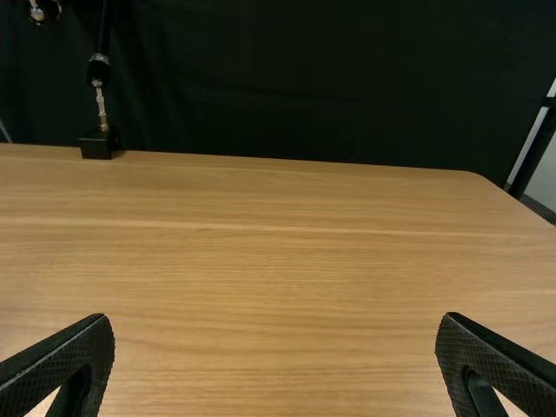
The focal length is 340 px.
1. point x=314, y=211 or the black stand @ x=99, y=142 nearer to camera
point x=314, y=211
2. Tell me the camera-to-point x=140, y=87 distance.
~65.7 cm
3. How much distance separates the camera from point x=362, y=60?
~64.6 cm
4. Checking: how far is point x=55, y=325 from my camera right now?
~27.0 cm
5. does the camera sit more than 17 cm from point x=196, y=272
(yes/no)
yes
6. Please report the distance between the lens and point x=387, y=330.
~29.8 cm
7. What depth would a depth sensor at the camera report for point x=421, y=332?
~30.0 cm
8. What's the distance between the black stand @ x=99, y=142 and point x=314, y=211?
~36.4 cm
